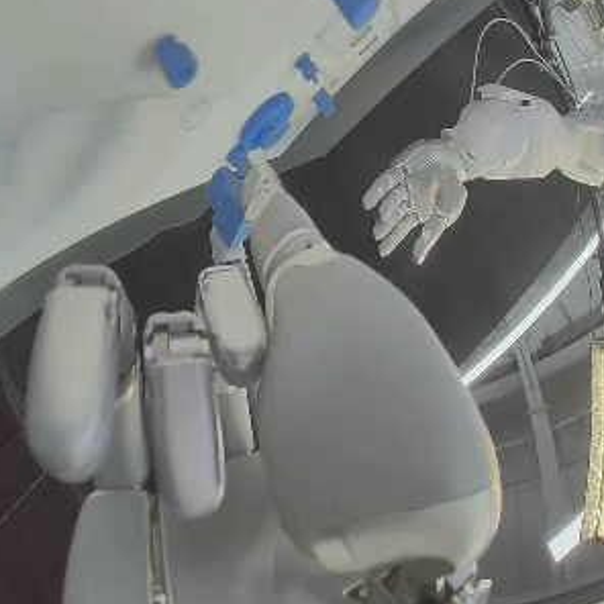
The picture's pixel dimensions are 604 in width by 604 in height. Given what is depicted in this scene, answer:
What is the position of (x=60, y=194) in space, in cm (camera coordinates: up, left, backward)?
(4.4, 12.9, -10.7)

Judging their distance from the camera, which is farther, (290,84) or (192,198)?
(192,198)

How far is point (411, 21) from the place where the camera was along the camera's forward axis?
25.7 cm

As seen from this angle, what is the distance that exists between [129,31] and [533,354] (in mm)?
3573

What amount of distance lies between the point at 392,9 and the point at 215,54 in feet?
0.673

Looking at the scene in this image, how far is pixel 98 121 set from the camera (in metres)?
0.095

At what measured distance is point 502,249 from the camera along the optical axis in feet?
3.538

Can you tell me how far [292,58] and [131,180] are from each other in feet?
0.466

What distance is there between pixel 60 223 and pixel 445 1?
0.470 metres

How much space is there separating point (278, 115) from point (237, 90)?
88 mm

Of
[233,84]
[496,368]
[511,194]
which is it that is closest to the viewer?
[233,84]

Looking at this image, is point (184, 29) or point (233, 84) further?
point (233, 84)

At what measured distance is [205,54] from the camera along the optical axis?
0.099 meters

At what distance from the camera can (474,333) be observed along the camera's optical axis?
119.8 cm

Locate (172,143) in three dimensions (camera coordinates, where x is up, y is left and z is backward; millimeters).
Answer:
(86, 89, -164)

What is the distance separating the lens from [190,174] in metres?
0.229

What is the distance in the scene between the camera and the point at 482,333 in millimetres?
1194

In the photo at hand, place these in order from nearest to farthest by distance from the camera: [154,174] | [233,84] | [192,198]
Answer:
[233,84]
[154,174]
[192,198]

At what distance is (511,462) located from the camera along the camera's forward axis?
2.197 meters

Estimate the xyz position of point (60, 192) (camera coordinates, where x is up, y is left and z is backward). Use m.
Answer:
(0.044, 0.128, -0.106)

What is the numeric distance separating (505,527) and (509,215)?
259.6 cm

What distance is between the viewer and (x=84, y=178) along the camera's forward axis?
0.381 ft

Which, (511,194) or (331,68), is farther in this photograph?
(511,194)
